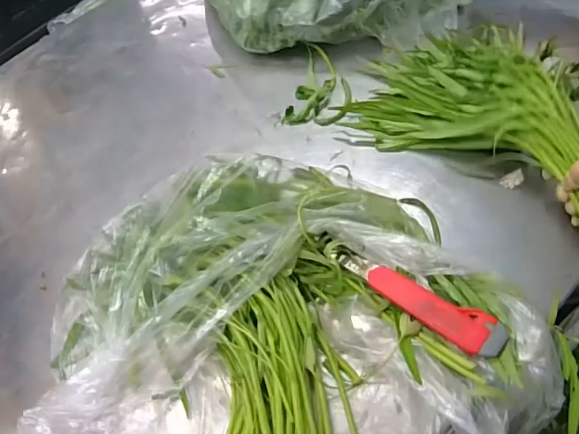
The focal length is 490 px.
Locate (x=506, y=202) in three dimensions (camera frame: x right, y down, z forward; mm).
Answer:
(235, -14, 488)

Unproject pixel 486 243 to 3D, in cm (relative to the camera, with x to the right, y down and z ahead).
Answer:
(20.0, 2.8, 46.4)

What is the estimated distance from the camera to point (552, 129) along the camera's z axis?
0.434 metres

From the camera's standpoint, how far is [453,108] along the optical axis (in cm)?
53.9

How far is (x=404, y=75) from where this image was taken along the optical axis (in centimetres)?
60.7

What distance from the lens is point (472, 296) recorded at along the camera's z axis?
0.415 m

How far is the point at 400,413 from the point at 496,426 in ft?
0.277

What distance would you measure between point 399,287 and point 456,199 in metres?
0.132

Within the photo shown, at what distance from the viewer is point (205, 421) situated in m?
0.407

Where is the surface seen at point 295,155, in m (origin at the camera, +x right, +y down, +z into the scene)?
(0.008, -0.074, 0.584)

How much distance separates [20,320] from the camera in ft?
1.664

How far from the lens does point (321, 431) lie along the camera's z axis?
0.384 m

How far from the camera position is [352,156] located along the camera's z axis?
571mm

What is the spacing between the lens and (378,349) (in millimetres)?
409
